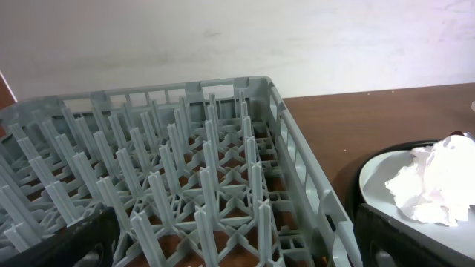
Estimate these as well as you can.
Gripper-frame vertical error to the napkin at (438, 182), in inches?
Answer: 4.0in down
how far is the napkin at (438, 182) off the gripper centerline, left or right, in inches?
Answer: 9.2in right
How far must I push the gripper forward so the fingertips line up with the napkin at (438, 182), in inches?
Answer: roughly 6.1in
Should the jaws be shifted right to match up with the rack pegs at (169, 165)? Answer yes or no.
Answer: no
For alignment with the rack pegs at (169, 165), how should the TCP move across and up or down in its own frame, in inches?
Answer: 3.6in left, then 4.3in down
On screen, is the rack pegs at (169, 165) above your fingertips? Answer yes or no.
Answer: yes
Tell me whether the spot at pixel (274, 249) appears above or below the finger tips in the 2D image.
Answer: below
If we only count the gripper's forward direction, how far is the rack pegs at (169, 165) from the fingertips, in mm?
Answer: roughly 202mm
